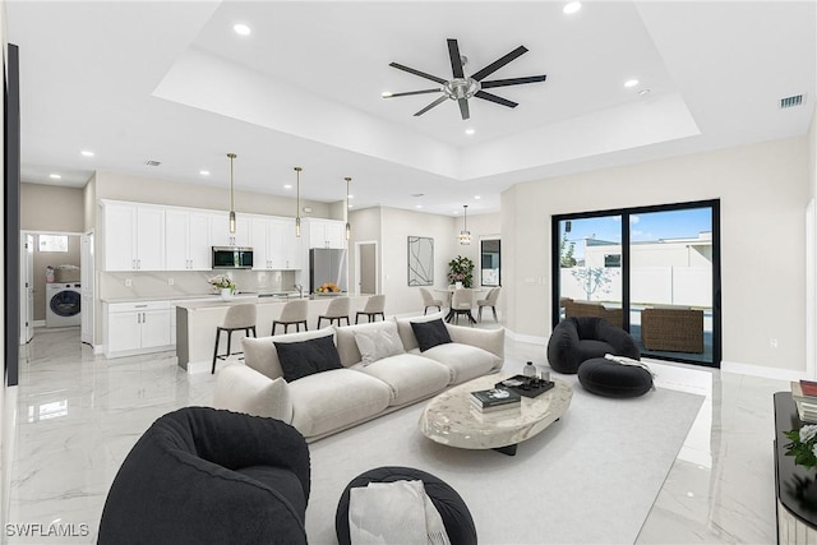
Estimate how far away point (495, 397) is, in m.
3.12
